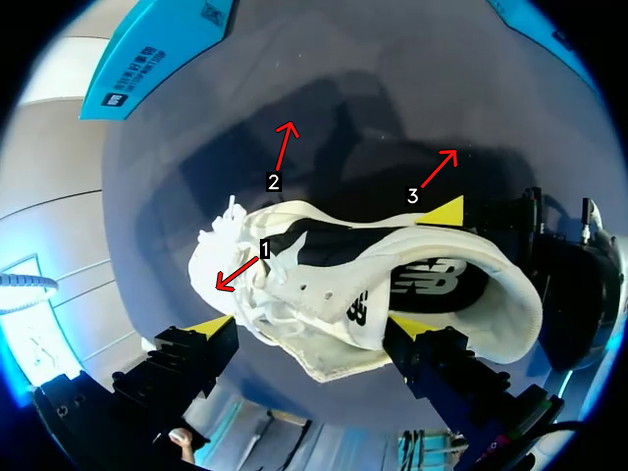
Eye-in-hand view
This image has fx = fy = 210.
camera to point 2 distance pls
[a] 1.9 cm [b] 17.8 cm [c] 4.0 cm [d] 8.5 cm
b
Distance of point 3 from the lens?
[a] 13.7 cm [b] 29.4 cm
a
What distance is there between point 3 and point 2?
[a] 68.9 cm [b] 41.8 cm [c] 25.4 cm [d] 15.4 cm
d
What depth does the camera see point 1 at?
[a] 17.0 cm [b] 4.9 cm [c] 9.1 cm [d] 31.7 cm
a
